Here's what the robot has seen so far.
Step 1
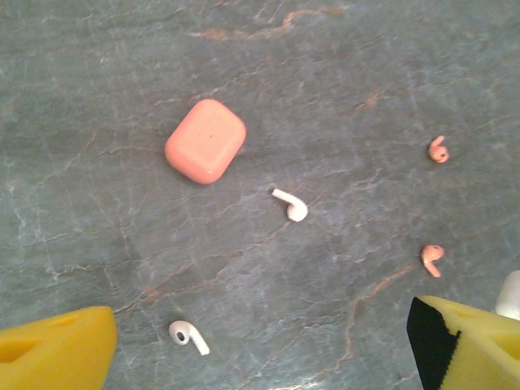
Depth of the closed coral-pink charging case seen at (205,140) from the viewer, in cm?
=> Approximately 22.2cm.
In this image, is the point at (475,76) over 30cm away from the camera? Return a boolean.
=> True
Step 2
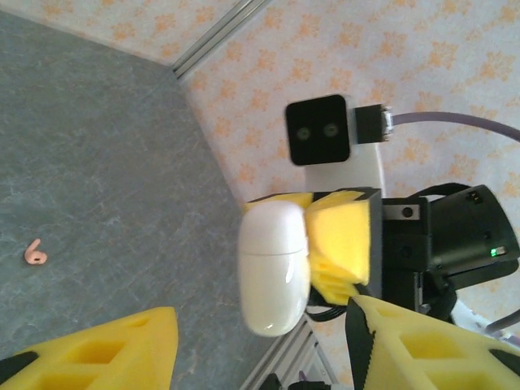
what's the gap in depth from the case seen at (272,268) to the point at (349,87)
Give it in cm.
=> Approximately 59.5cm.
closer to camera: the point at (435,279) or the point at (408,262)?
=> The point at (408,262).
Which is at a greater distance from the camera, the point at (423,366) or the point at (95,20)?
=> The point at (95,20).
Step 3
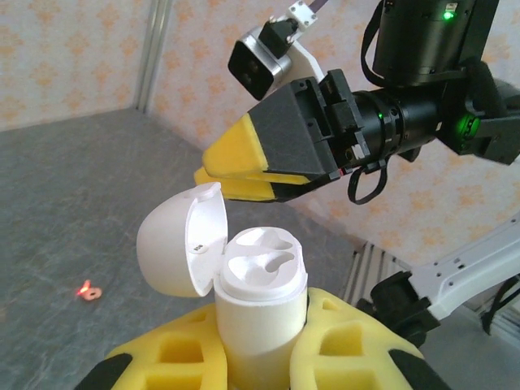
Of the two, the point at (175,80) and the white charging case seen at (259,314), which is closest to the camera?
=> The white charging case seen at (259,314).
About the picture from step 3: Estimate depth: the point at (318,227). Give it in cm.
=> Approximately 76.9cm.
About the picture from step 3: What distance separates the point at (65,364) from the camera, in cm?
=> Approximately 34.8cm.
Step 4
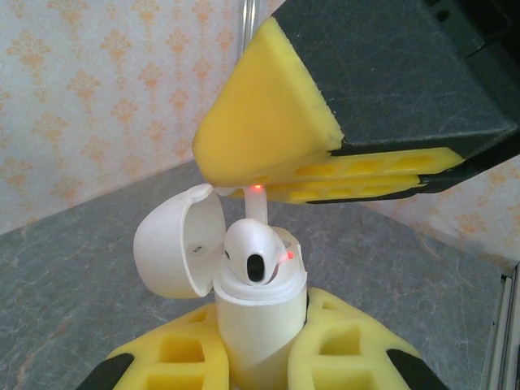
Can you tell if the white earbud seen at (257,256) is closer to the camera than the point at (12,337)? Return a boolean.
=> True
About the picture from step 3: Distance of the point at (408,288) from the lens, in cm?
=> Approximately 45.1cm.
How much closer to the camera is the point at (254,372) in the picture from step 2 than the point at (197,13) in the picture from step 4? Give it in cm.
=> 10.9cm.
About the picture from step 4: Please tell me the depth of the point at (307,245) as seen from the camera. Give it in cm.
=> Approximately 60.2cm.
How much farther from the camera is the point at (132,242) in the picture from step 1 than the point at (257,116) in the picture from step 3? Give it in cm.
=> 3.2cm.
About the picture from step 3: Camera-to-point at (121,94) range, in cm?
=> Approximately 85.2cm.
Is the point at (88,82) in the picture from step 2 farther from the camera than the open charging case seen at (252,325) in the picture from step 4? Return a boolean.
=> True
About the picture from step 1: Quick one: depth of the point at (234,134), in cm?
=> Approximately 23.5cm.
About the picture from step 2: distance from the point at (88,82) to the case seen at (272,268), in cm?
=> Approximately 60.6cm.
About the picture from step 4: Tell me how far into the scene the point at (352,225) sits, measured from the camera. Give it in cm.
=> Approximately 66.9cm.
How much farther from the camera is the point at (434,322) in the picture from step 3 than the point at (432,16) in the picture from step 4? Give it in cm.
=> 35.8cm.
